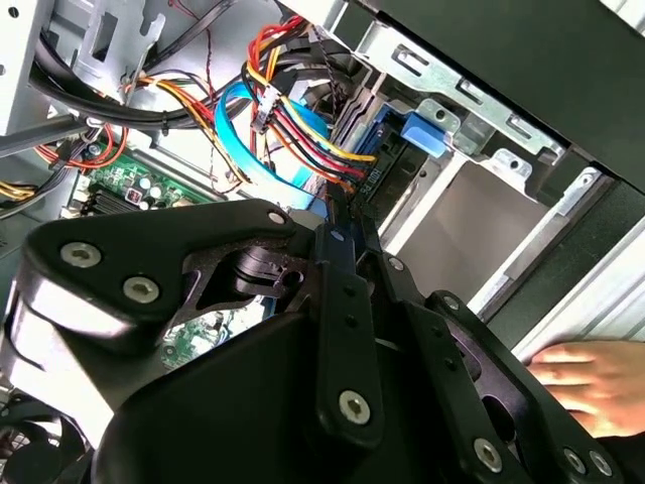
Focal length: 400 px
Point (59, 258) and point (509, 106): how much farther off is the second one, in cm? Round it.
around 7 centimetres

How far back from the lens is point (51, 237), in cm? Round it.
around 7 centimetres

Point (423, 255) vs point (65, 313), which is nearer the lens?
point (65, 313)

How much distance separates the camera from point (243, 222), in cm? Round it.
around 10 centimetres

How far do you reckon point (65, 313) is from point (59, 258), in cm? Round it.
around 1 centimetre

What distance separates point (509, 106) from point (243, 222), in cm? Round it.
around 10 centimetres

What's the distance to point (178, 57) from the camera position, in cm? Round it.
around 28 centimetres

